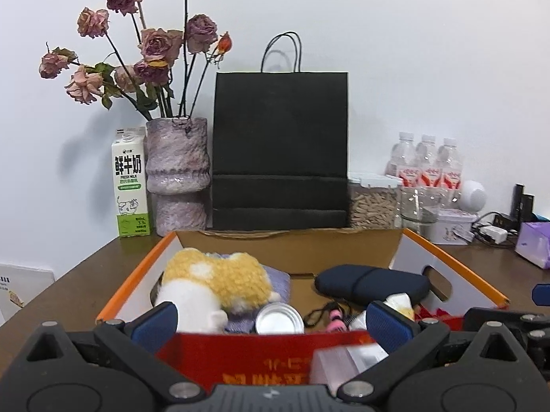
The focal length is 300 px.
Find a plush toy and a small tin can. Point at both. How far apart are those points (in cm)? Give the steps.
Plush toy: at (203, 284), depth ~ 24.1 cm
Small tin can: at (277, 316), depth ~ 25.5 cm
Offset across the image ~ 7.0 cm
Depth offset = 25.5 - 24.1 = 1.4 cm
Straight-line distance = sqrt(offset across the image**2 + depth offset**2) = sqrt(7.0**2 + 1.4**2) = 7.1 cm
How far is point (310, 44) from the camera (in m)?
0.571
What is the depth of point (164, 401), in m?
0.056
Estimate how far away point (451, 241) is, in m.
0.548
